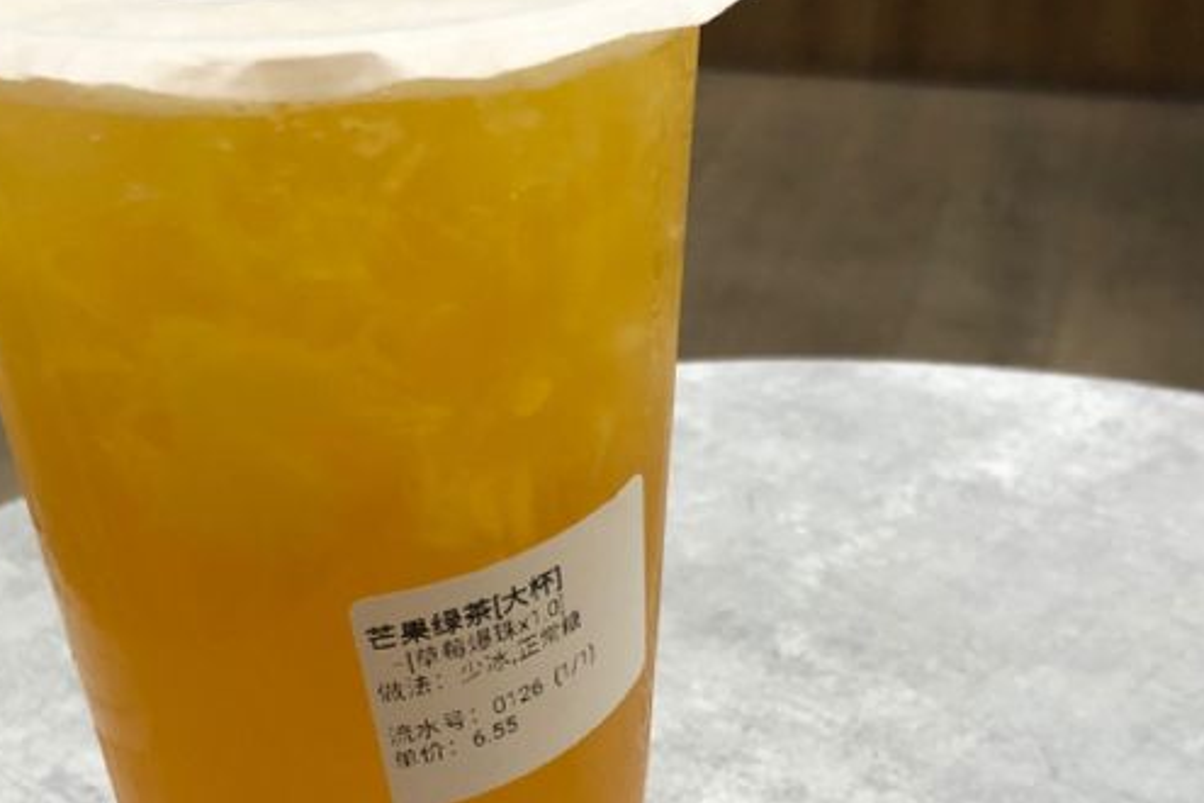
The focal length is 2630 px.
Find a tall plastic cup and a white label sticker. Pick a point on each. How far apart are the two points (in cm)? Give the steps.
Tall plastic cup: at (349, 504), depth ≈ 30.1 cm
White label sticker: at (507, 658), depth ≈ 31.9 cm
Gap in the image plane ≈ 2.4 cm
Depth gap = 31.9 − 30.1 = 1.8 cm
Total distance = √(gap in the image plane² + depth gap²) = √(2.4² + 1.8²) = 3.0 cm
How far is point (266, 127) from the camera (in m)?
0.275
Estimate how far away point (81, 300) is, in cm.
29.2
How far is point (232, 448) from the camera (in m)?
0.296
